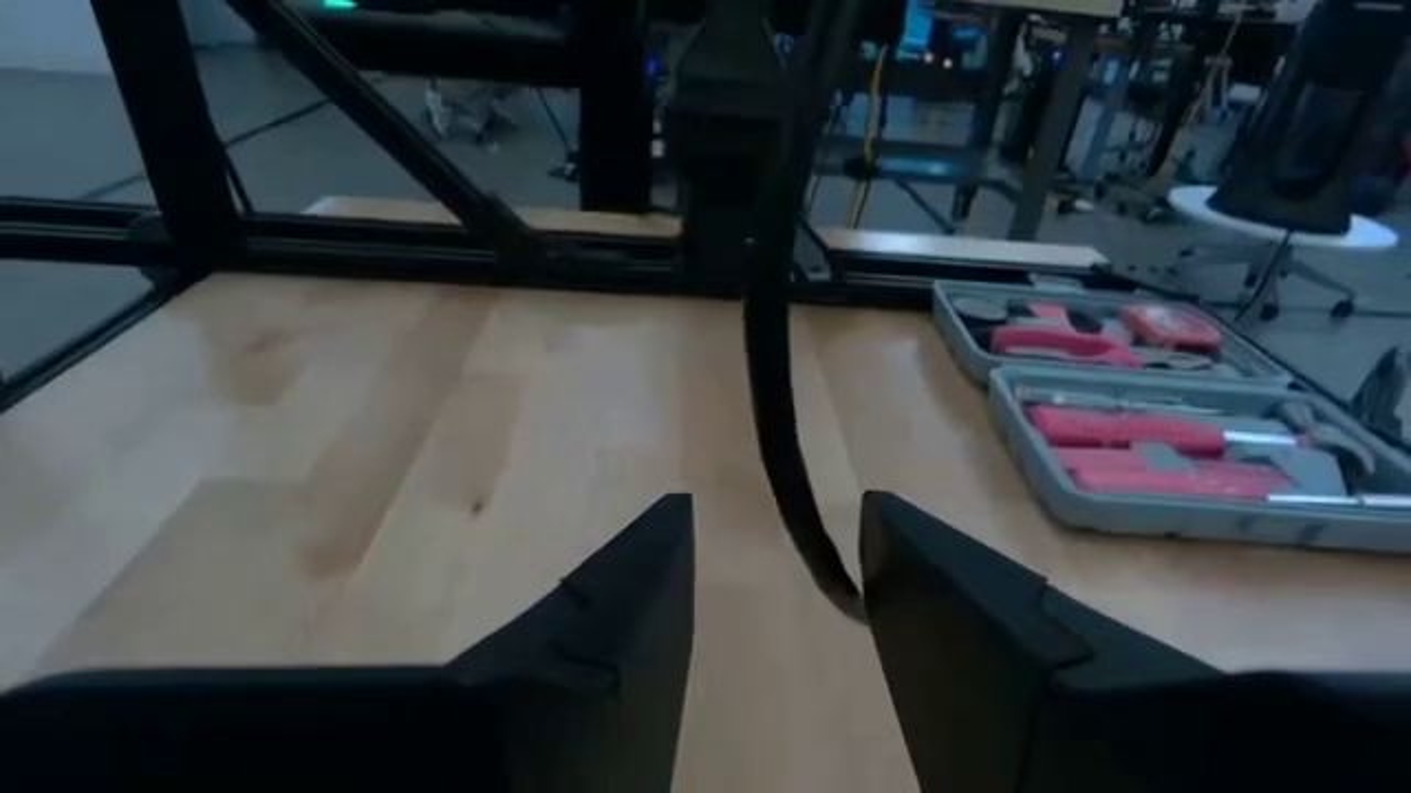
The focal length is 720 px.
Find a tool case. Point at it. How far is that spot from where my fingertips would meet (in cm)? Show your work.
Where the fingertips would meet: pixel (780, 522), depth ≈ 10.9 cm
Tool case: pixel (1242, 364), depth ≈ 46.1 cm
Ahead = object depth - fingertip depth = 46.1 - 10.9 = 35.2 cm
Right of the fingertips ≈ 33.4 cm
Down from the fingertips ≈ -4.2 cm
Distance = √(ahead² + right² + down²) = √(35.2² + 33.4² + (-4.2)²) = 48.7 cm
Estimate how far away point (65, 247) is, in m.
0.488
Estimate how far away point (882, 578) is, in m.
0.092
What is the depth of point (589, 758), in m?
0.052
